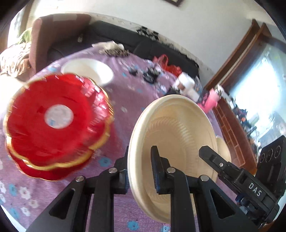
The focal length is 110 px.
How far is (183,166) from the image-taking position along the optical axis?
151 millimetres

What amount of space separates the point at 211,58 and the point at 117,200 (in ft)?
7.01

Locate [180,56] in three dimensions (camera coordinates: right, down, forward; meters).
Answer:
(0.538, -0.918, 1.314)

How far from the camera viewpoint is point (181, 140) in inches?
6.15

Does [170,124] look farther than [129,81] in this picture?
No

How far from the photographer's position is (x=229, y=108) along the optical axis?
0.98 meters

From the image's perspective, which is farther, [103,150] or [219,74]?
[219,74]

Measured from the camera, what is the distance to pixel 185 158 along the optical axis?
15.5 centimetres

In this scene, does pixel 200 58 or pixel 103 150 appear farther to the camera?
pixel 200 58

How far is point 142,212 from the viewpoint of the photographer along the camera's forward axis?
0.15 metres

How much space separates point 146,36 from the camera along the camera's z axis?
1215 mm

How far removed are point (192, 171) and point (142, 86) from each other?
362 millimetres

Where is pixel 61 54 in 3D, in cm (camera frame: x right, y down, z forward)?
(-87.4, -71.0, 78.5)

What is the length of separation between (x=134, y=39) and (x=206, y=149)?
5.066 ft

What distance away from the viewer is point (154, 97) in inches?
15.82

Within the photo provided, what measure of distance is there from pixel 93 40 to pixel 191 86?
4.759 feet

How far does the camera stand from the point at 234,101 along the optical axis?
0.97m
